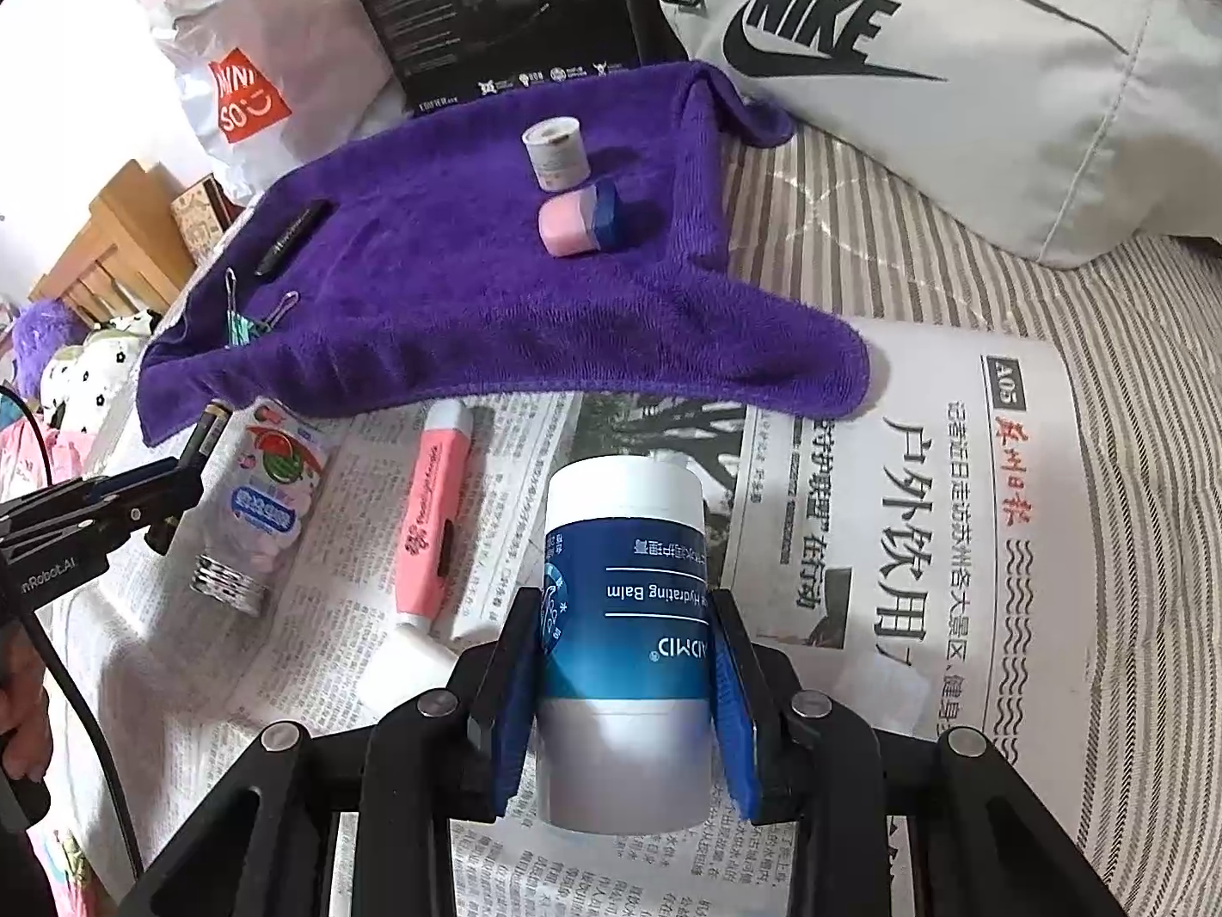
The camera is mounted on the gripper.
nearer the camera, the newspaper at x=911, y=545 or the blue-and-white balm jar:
The blue-and-white balm jar
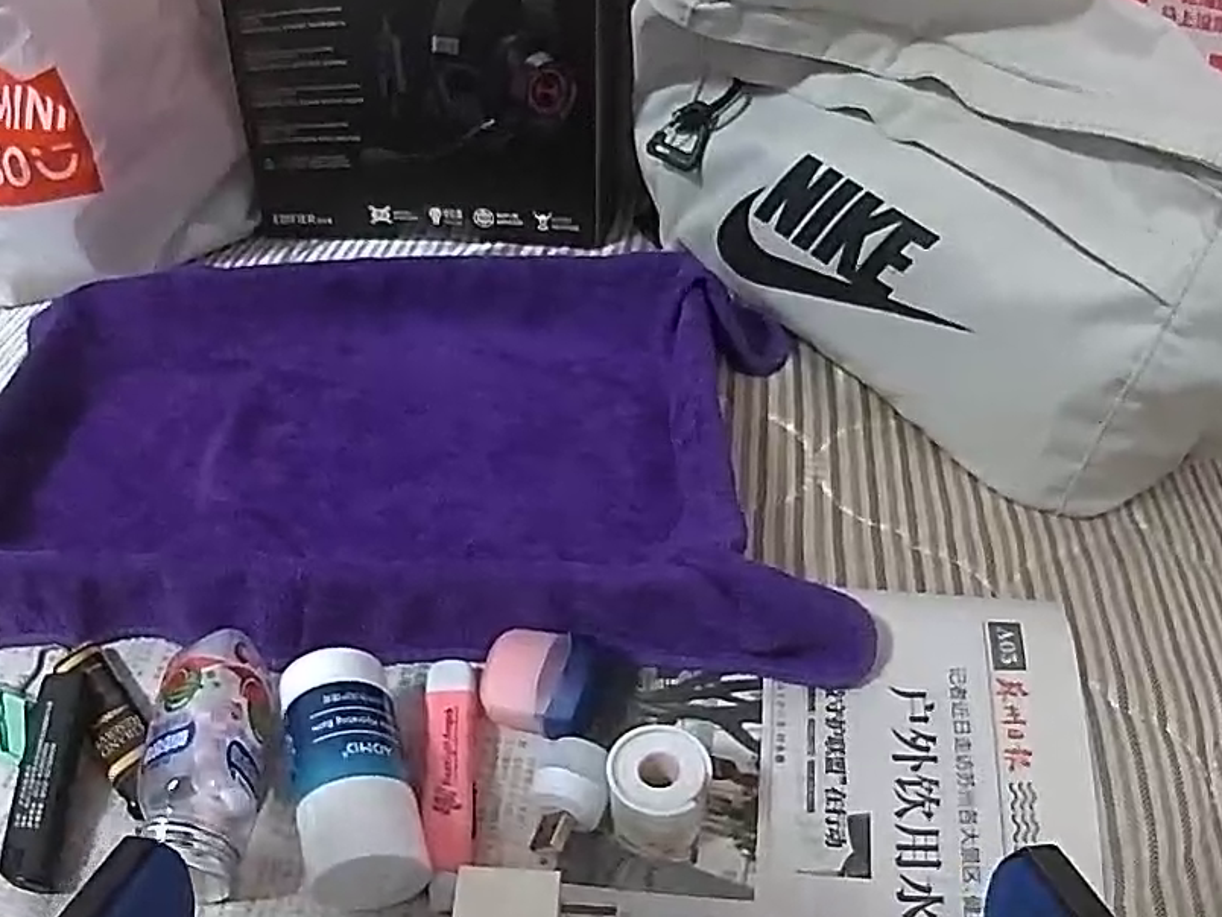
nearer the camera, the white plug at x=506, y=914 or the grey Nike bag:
The white plug
